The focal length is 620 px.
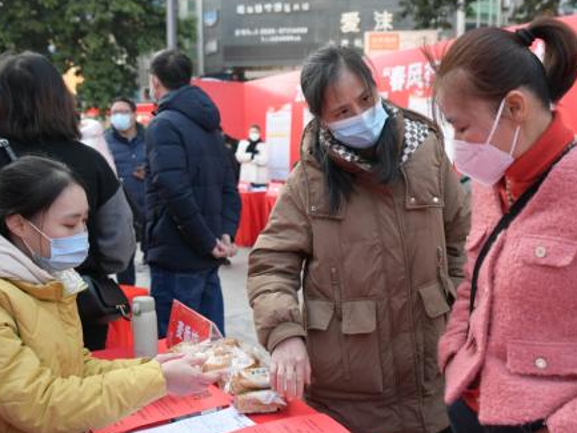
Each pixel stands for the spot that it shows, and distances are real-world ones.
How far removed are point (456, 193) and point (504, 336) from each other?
761 mm

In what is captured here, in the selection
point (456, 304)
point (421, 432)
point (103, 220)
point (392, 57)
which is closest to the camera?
point (456, 304)

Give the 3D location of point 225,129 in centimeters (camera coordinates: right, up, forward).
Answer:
(-115, 161, 1174)

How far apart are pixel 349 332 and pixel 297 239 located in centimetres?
27

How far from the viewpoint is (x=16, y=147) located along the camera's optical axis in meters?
2.06

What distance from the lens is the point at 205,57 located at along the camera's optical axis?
95.0 ft

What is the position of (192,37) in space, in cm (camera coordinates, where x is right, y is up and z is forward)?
(-294, 554, 1975)

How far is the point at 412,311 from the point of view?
156cm

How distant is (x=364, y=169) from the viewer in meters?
1.54

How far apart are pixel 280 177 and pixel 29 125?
23.9ft

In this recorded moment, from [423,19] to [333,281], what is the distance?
12235 millimetres

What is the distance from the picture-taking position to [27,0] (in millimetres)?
15307

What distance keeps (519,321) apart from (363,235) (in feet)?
1.96

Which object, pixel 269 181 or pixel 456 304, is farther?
pixel 269 181

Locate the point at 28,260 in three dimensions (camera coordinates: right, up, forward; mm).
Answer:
(-573, -98, 1429)

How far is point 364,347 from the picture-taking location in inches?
60.4

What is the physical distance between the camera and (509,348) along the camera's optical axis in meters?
1.01

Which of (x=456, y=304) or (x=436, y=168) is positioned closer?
(x=456, y=304)

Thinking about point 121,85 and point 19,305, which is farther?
point 121,85

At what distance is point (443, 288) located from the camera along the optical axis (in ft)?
5.28

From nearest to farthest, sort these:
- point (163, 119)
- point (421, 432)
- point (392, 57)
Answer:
point (421, 432)
point (163, 119)
point (392, 57)

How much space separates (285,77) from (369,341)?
27.8 ft

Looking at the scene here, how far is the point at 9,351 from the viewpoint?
1290mm
